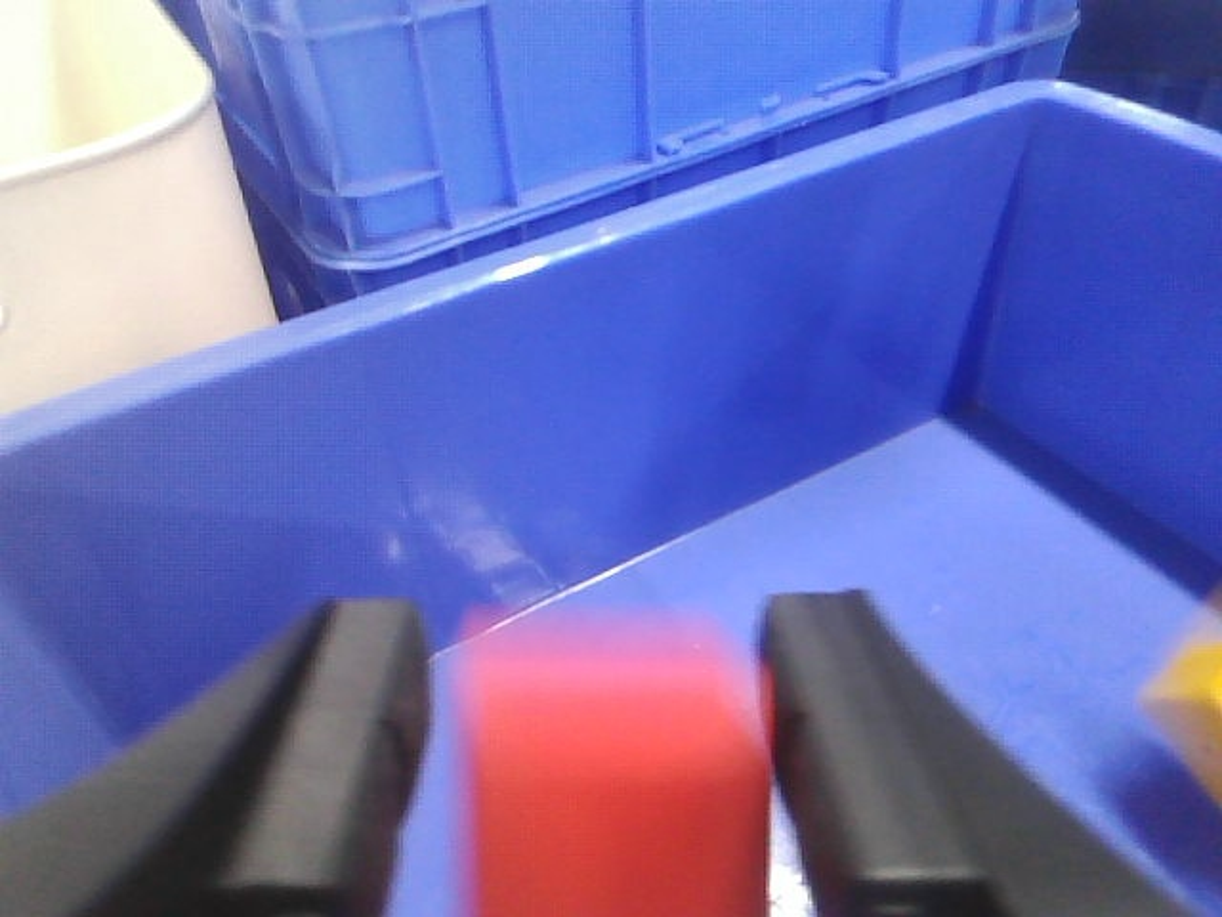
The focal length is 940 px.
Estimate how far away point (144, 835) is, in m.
0.066
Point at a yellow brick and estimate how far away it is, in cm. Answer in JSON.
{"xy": [1194, 698], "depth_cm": 30.8}
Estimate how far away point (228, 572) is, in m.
0.347
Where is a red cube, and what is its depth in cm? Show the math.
Position in the image: (608, 767)
Endpoints: (468, 776), (768, 776)
Apparent size = 768 - 468 = 300 px
True size ≈ 3.2 cm
Depth = focal length * true size / apparent size = 940 * 3.2 / 300 = 10.0 cm
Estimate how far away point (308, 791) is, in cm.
7.9
